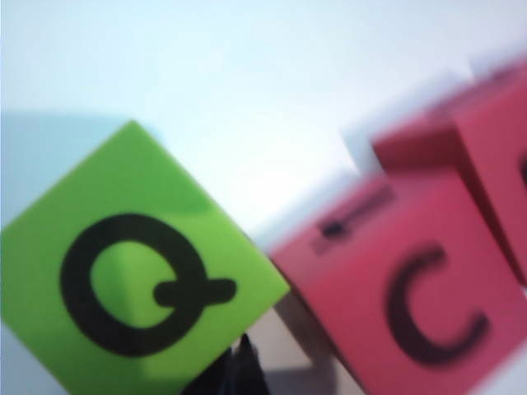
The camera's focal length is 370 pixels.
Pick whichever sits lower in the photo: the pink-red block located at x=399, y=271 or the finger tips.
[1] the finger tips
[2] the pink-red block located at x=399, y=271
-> [1]
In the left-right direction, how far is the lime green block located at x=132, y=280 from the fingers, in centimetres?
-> Left by 2.0cm
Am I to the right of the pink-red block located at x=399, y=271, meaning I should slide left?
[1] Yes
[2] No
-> [2]
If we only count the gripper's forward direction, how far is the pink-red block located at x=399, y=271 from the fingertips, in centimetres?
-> 1.0cm
